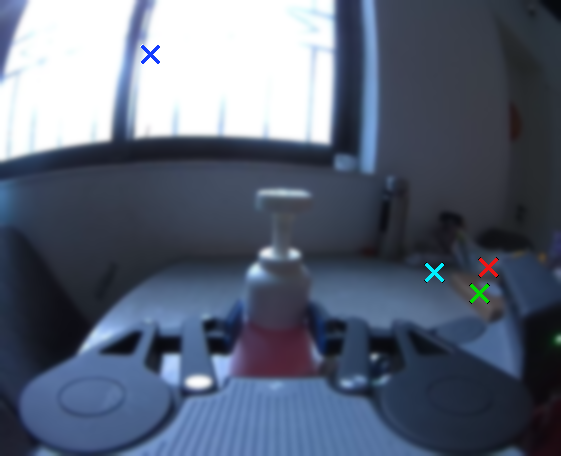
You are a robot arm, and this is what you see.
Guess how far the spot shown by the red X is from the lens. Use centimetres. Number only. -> 69.0
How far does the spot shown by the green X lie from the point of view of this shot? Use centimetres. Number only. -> 55.4
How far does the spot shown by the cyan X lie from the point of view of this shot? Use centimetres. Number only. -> 80.0
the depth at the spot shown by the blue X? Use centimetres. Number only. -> 78.5
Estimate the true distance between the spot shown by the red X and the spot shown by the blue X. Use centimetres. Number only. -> 147.1
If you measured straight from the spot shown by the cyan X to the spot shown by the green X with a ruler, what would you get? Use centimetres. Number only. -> 24.9
